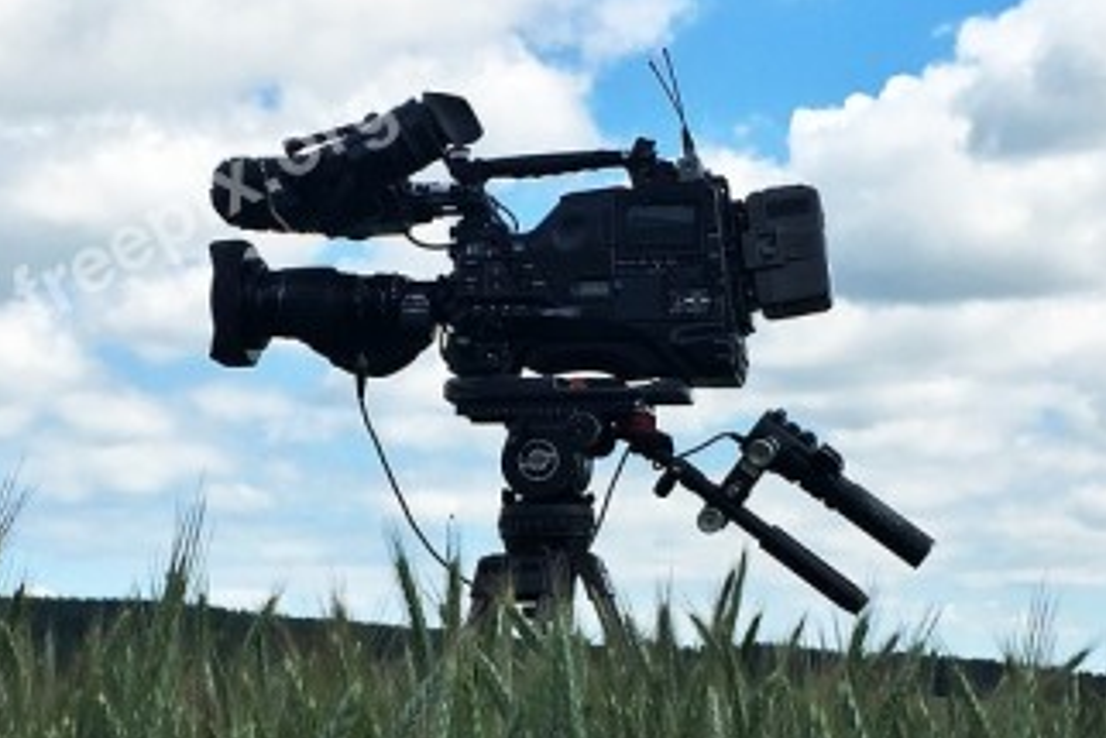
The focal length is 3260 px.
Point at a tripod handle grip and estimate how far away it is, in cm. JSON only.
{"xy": [771, 537], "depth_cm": 305.4}
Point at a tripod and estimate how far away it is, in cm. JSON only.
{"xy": [630, 420], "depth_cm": 305.5}
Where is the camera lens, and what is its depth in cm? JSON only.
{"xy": [314, 314], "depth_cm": 312.7}
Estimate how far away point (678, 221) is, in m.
3.06
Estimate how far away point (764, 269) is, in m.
3.07
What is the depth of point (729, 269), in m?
3.07
